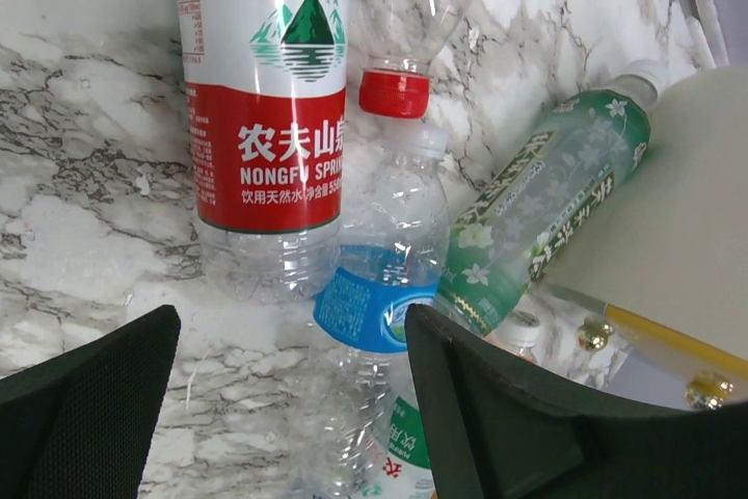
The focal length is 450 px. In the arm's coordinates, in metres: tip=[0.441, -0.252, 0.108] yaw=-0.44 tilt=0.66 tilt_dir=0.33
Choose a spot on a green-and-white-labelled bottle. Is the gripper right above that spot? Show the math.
Green-and-white-labelled bottle: pixel (581, 153)
Spot straight below the gripper: (238, 260)
Gap right in the image: about 0.223 m
Gap up in the image: about 0.021 m
Image right, in the arm's axes = (cos(yaw), sin(yaw)) = (cos(-0.44), sin(-0.44)) = (0.905, -0.426)
Image up, in the arm's axes = (-sin(yaw), cos(yaw)) = (0.426, 0.905)
Move = gap right * image right + gap up * image up = 0.223 * (0.905, -0.426) + 0.021 * (0.426, 0.905) = (0.211, -0.076) m
Target = tip + move = (0.441, -0.252) + (0.211, -0.076) = (0.652, -0.328) m
Distance to move = sqrt(0.211^2 + (-0.076)^2) = 0.224 m
Lined up (within 0.02 m)? 0.224 >= 0.02, so no
